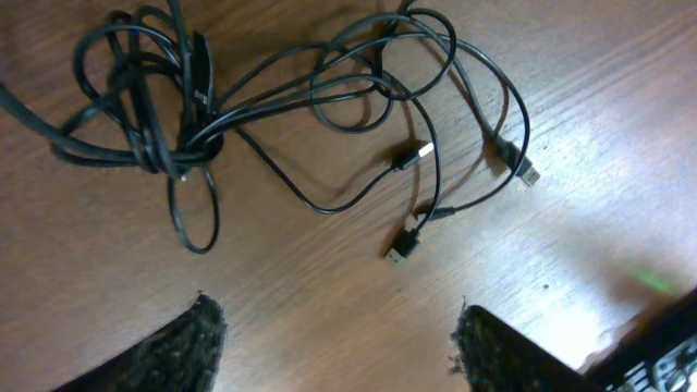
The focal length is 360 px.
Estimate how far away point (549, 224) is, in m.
0.320
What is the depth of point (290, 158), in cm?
23.3
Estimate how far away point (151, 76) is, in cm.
19.6
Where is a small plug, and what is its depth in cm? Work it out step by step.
Pixel: (405, 244)
Edges: (390, 261), (415, 231)
Size in pixels = √((415 - 390)² + (261 - 231)²) = 39 px
Physical size ≈ 3.1 cm
Distance = focal length × physical size / size in pixels = 360 × 3.1 / 39 = 28.6 cm
